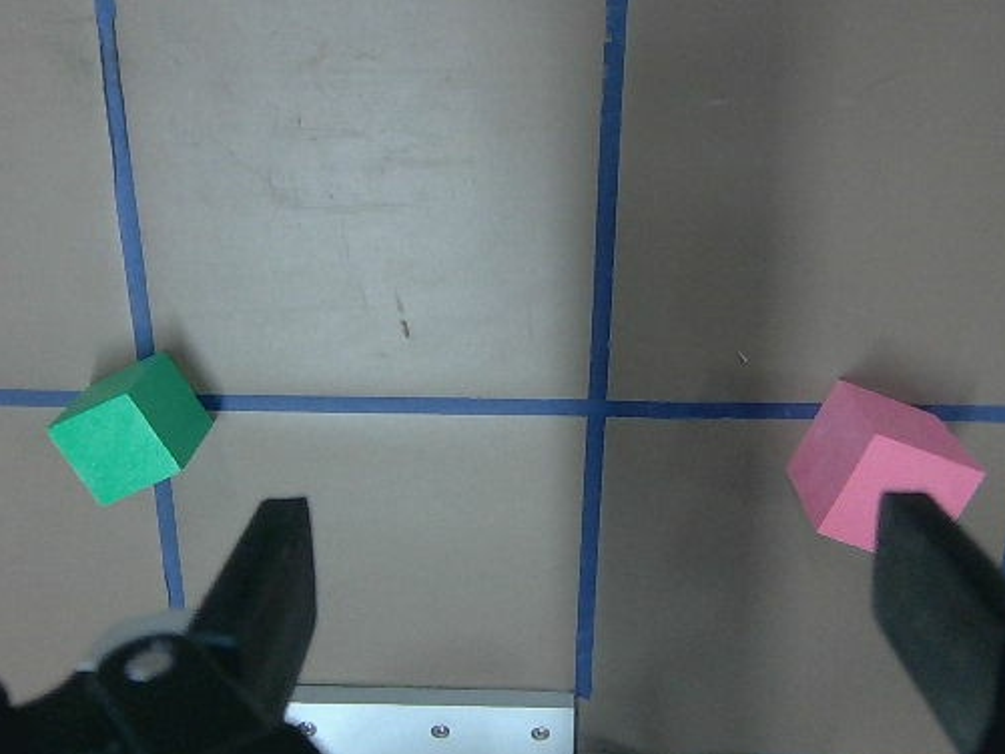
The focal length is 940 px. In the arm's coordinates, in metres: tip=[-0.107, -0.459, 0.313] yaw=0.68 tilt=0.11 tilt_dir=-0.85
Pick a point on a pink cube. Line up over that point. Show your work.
Pink cube: pixel (873, 446)
Going straight down, the gripper lands at: (560, 162)
Error right in the image: about 0.146 m
Error up in the image: about -0.127 m
Image right, in the arm's axes = (cos(yaw), sin(yaw)) = (cos(0.68), sin(0.68)) = (0.778, 0.629)
Image up, in the arm's axes = (-sin(yaw), cos(yaw)) = (-0.629, 0.778)
Move = error right * image right + error up * image up = 0.146 * (0.778, 0.629) + (-0.127) * (-0.629, 0.778) = (0.193, -0.007) m
Target = tip + move = (-0.107, -0.459) + (0.193, -0.007) = (0.086, -0.466) m
Distance to move = sqrt(0.193^2 + (-0.007)^2) = 0.193 m
Lined up to begin with (within 0.02 m)? 0.193 >= 0.02, so no
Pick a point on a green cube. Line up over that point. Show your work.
Green cube: pixel (129, 436)
Going straight down, the gripper lands at: (560, 162)
Error right in the image: about -0.208 m
Error up in the image: about -0.119 m
Image right, in the arm's axes = (cos(yaw), sin(yaw)) = (cos(0.68), sin(0.68)) = (0.778, 0.629)
Image up, in the arm's axes = (-sin(yaw), cos(yaw)) = (-0.629, 0.778)
Move = error right * image right + error up * image up = -0.208 * (0.778, 0.629) + (-0.119) * (-0.629, 0.778) = (-0.087, -0.223) m
Target = tip + move = (-0.107, -0.459) + (-0.087, -0.223) = (-0.194, -0.682) m
Distance to move = sqrt((-0.087)^2 + (-0.223)^2) = 0.239 m
Lined up to begin with (within 0.02 m)? 0.239 >= 0.02, so no
